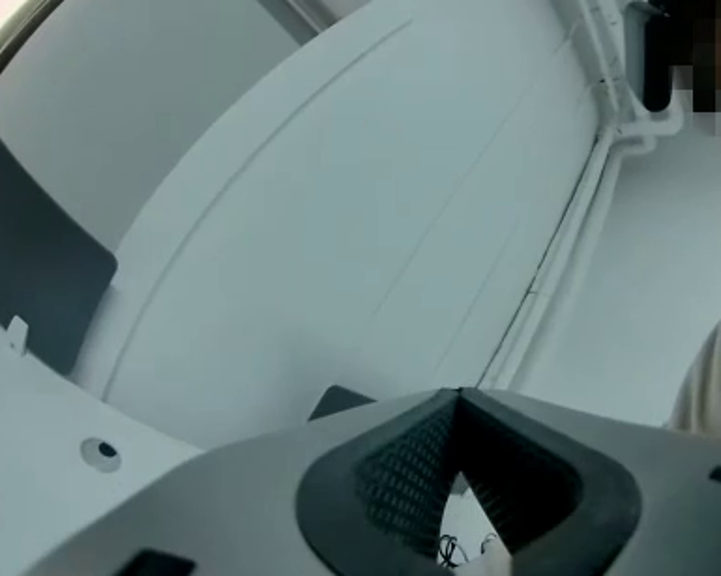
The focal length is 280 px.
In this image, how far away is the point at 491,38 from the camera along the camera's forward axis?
71.1cm

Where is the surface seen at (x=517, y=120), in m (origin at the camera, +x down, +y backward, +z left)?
(-0.648, -0.847, -0.567)

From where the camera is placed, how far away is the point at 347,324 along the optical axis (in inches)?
28.97

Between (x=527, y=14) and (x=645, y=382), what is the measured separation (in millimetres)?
1655

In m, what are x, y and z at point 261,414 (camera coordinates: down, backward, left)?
(0.299, -0.683, 0.246)

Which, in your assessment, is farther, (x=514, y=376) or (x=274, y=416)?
(x=514, y=376)

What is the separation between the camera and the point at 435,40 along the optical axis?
641 mm

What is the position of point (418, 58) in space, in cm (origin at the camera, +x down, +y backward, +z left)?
(-64.3, -63.9, -12.1)

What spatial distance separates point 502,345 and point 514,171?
2.249ft

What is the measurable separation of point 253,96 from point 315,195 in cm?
24.4

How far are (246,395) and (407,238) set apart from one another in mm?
555

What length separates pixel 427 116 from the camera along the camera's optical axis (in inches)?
27.60

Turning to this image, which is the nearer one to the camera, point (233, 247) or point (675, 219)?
point (233, 247)

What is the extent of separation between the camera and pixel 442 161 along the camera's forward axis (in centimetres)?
75.4

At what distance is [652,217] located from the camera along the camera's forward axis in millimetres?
890

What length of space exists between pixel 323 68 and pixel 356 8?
8.93 inches

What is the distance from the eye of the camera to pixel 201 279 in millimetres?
577

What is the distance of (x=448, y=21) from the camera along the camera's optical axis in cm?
63.6

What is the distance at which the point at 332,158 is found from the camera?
2.064 ft

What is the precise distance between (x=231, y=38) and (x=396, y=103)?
0.488 m

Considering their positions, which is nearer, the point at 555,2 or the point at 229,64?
the point at 229,64
